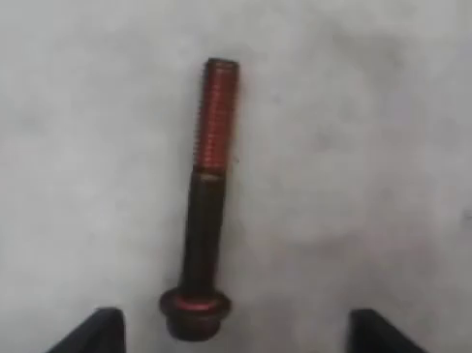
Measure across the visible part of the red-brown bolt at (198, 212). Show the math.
Physical size ≈ 7.4 cm
Edge pixels: (193, 341), (204, 69)
Size in the image = √((204 − 193)² + (341 − 69)²) = 272 px
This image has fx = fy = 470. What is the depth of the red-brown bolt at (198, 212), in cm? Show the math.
Distance = focal length × physical size ÷ size in the image = 470 × 7.4 ÷ 272 = 12.8 cm
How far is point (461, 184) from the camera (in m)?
0.14
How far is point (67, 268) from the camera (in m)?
0.14
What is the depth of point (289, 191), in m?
0.14
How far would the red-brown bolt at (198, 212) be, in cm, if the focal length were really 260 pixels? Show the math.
Distance = focal length × physical size ÷ size in the image = 260 × 7.4 ÷ 272 = 7.1 cm
